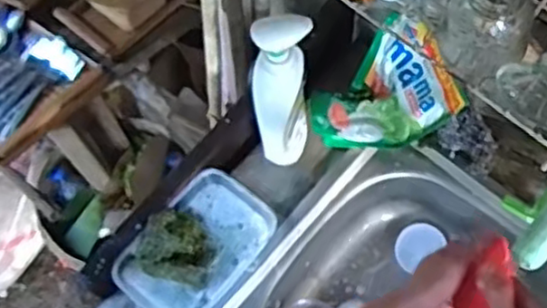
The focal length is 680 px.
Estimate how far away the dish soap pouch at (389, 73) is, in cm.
85.1
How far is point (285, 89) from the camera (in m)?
0.747
